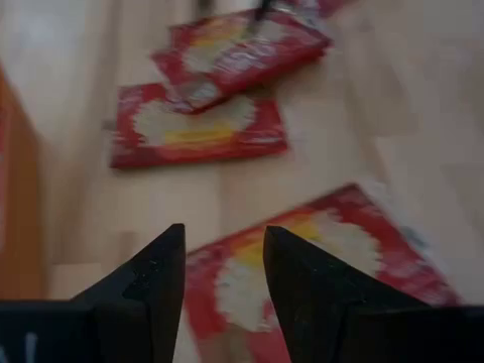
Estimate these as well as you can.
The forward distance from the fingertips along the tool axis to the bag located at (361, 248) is 9.1 centimeters.
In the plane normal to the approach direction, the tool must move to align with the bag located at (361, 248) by 9.6 centimeters right and 5.8 centimeters down.
